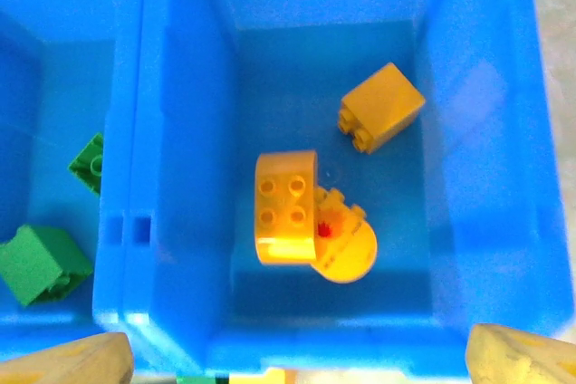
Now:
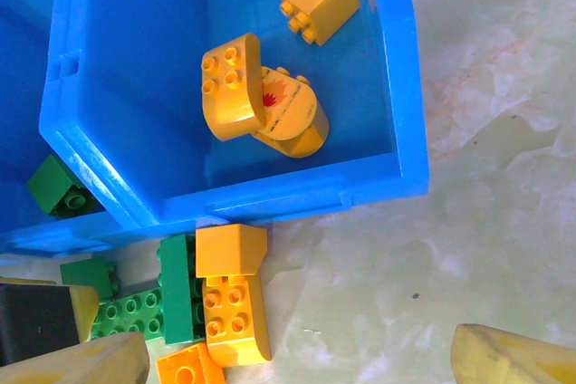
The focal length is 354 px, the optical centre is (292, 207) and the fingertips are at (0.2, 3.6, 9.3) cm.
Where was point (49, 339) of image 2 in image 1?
out of view
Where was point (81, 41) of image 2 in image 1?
[151, 198]
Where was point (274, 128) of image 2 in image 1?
[330, 266]
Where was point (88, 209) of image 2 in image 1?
[68, 289]
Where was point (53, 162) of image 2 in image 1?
[34, 238]
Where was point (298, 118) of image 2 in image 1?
[356, 261]
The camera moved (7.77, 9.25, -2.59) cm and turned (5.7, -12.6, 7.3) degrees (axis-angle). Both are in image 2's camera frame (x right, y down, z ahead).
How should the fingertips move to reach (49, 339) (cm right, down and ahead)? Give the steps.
In image 1: out of view, so can't triangulate
Depth by eye ≈ 18.4 cm
Right of the camera ≈ -12.8 cm
Down from the camera ≈ 6.9 cm
Offset = (right, down, depth) - fingertips = (-12.8, 6.9, 18.4) - (0.2, 3.6, 9.3) = (-13.0, 3.3, 9.1) cm
Between the fingers? no
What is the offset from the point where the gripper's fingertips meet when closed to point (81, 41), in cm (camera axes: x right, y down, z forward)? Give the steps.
In image 1: (151, 198)
Lens distortion: small
Without the rotation = (151, 198) rotated by (-5.7, 12.6, -7.3) degrees = (237, 245)
Parallax in y = 245 - 41 = 204 px
Pixels from centre = 245 - 207 = 38 px
Depth = (focal length × move down - pixels from centre × move ahead) / parallax = (354 × 9.25 - 38 × (-2.59)) / 204 = (3274.5 - (-98.42)) / 204 = 3372.92 / 204 = 16.5 cm
Right of the camera ≈ -10.0 cm
Down from the camera ≈ -7.9 cm
Offset = (right, down, depth) - fingertips = (-10.0, -7.9, 16.5) - (0.2, 3.6, 9.3) = (-10.2, -11.5, 7.2) cm
Between the fingers? no
